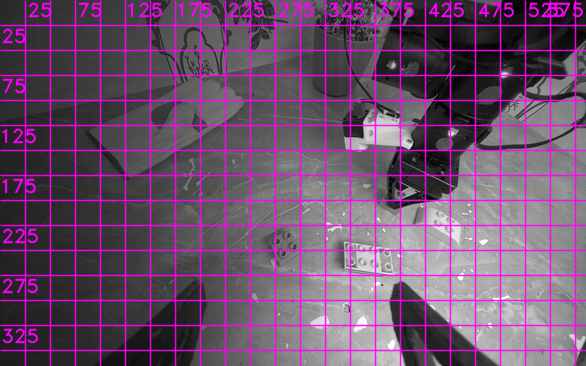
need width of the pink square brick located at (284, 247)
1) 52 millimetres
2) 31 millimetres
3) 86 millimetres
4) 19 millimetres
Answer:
2
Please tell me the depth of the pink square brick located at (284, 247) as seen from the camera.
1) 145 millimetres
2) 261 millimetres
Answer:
2
